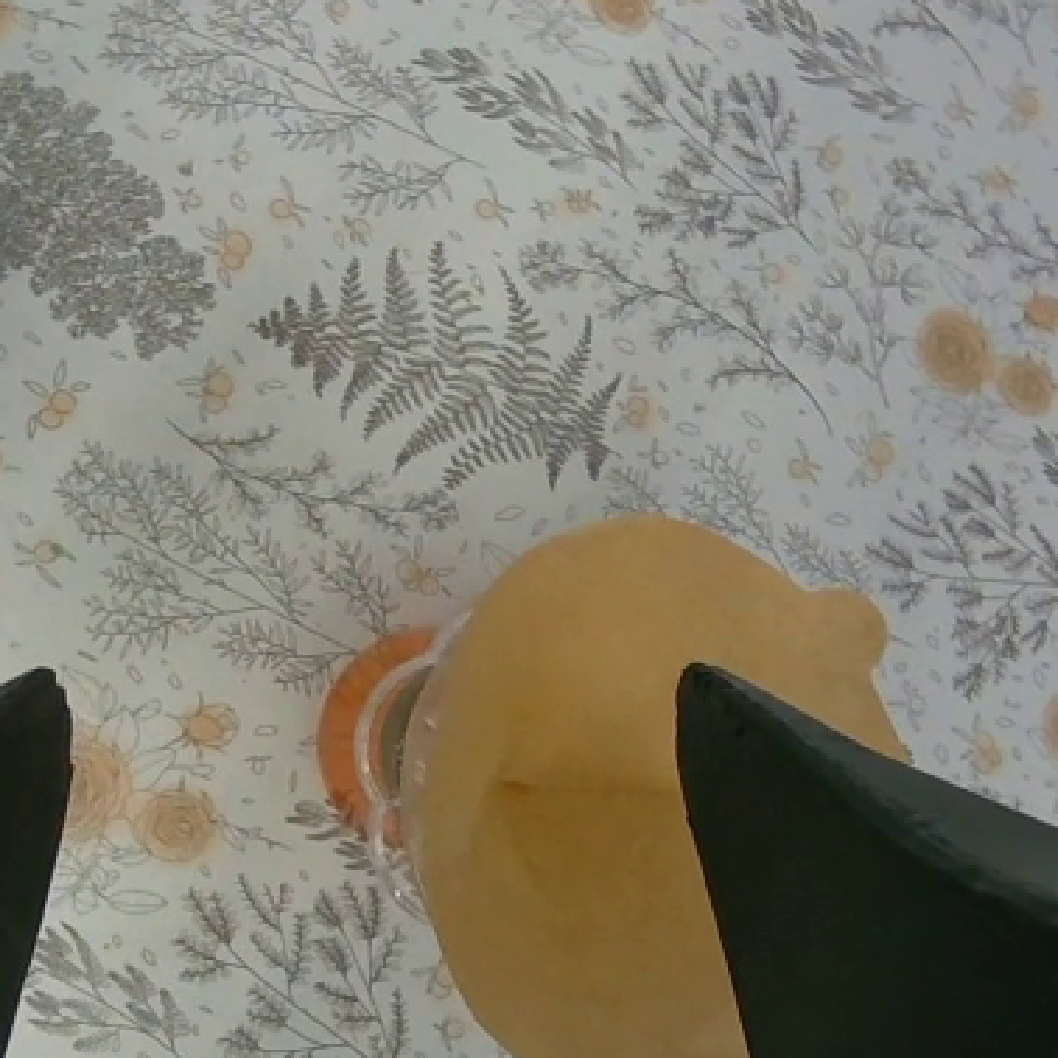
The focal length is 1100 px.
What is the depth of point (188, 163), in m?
0.446
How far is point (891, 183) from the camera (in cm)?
51.2
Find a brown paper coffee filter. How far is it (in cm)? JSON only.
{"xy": [558, 866], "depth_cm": 26.6}
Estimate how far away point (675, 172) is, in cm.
49.0
